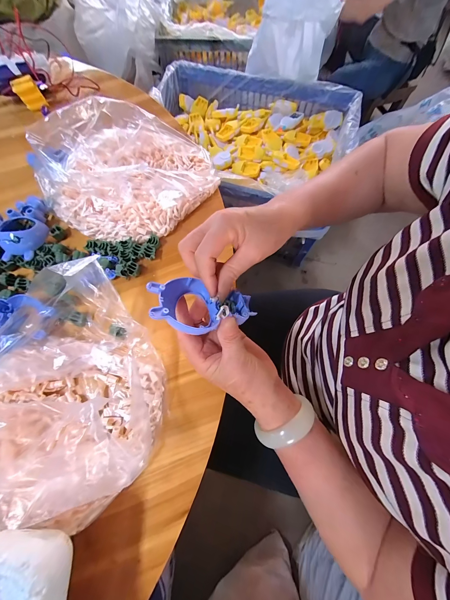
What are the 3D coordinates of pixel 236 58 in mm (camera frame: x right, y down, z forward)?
(59, -1233, 1183)

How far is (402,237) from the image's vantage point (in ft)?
0.769

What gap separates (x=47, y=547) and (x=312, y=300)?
20.41 inches

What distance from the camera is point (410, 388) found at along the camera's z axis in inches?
6.97

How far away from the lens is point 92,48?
92.6 cm

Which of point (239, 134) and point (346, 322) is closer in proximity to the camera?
point (346, 322)

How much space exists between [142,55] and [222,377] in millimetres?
1539

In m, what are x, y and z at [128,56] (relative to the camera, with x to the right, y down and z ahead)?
(-0.430, -1.092, 1.036)

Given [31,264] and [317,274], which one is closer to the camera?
[31,264]

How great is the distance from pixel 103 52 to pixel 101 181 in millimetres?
1110

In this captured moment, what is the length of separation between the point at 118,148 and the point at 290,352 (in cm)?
41.7

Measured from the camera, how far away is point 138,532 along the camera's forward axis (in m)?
0.226

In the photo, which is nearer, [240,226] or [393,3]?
[240,226]

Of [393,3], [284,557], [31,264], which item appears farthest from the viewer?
[393,3]

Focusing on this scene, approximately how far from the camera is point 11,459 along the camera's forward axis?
0.216 meters

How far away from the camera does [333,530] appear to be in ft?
0.741

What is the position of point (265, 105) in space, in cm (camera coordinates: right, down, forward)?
(19.3, -92.0, 109.3)

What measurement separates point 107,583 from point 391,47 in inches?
76.32

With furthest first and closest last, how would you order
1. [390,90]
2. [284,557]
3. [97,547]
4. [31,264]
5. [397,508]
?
[390,90] > [284,557] > [31,264] > [97,547] > [397,508]

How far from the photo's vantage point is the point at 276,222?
0.216 metres

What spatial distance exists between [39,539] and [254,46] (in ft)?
5.204

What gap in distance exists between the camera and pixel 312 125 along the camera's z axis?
990 millimetres

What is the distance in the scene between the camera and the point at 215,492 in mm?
740
